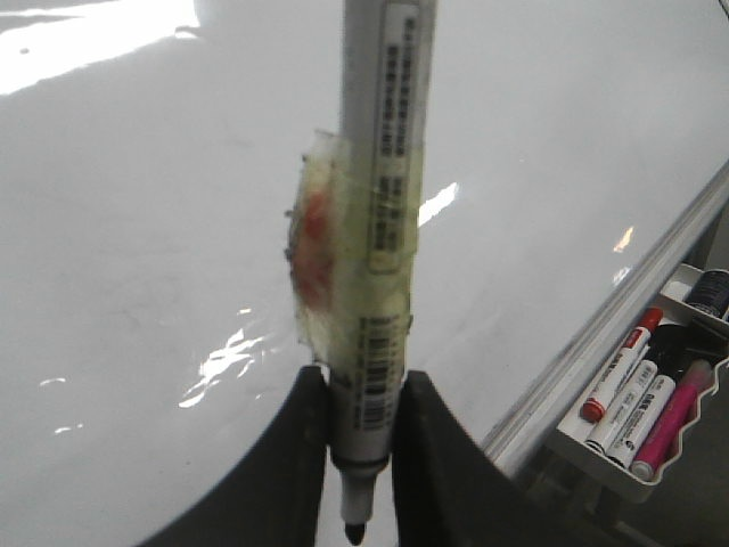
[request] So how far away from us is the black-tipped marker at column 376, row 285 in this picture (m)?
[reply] 0.088
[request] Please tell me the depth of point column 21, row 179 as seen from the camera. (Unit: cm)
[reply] 16.9
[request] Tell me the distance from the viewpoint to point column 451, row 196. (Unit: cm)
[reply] 26.5
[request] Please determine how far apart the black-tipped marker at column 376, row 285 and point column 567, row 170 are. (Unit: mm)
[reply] 263
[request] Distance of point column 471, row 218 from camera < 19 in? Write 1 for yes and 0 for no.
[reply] 1
